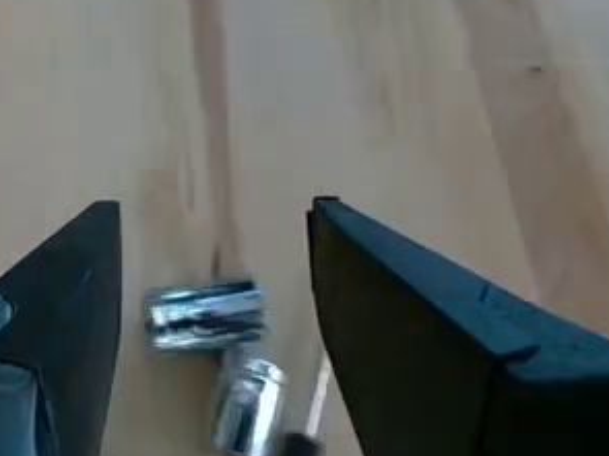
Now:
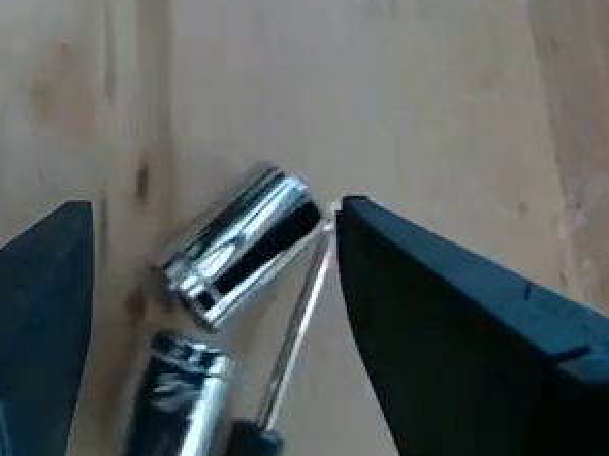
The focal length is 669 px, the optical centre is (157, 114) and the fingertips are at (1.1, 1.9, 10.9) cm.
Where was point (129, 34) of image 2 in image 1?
[201, 164]
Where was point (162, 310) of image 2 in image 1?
[233, 355]
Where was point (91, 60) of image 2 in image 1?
[176, 183]
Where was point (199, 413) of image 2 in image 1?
[263, 405]
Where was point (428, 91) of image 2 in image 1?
[421, 195]
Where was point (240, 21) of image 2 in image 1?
[281, 152]
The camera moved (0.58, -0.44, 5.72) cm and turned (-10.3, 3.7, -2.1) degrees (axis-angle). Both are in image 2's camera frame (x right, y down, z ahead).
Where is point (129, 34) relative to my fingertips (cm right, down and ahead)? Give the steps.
In image 1: (201, 164)
Lens distortion: small
With the camera's turn undone = (201, 164) rotated by (10.3, -3.7, 2.1) degrees = (158, 44)
Shift in x = 158 - 129 = 29 px
Pixels from centre = 158 - 157 = 1 px
Depth = (focal length × move right - pixels from centre × move ahead) / shift = (669 × 0.58 - 1 × 5.72) / 29 = (388.02 - 5.72) / 29 = 382.3 / 29 = 13.2 cm
Right of the camera = (x - centre x) × depth / focal length = (129 - 157) × 13.2 / 669 = -0.6 cm
Down from the camera = (y - centre y) × depth / focal length = (34 - 114) × 13.2 / 669 = -1.6 cm
From the fingertips = (right, down, depth) - fingertips = (-0.6, -1.6, 13.2) - (1.1, 1.9, 10.9) = (-1.7, -3.5, 2.3) cm
Between the fingers? no
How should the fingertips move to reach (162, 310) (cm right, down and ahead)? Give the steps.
In image 1: (233, 355)
Lens distortion: small
With the camera's turn undone = (233, 355) rotated by (10.3, -3.7, 2.1) degrees = (181, 227)
Shift in y = 227 - 310 = -83 px
Pixels from centre = 227 - 114 = 113 px
Depth = (focal length × move down - pixels from centre × move ahead) / shift = (669 × (-0.44) - 113 × 5.72) / (-83) = (-294.36 - 646.36) / (-83) = -940.72 / (-83) = 11.3 cm
Right of the camera = (x - centre x) × depth / focal length = (162 - 157) × 11.3 / 669 = 0.1 cm
Down from the camera = (y - centre y) × depth / focal length = (310 - 114) × 11.3 / 669 = 3.3 cm
From the fingertips = (right, down, depth) - fingertips = (0.1, 3.3, 11.3) - (1.1, 1.9, 10.9) = (-1.0, 1.4, 0.4) cm
Between the fingers? maybe
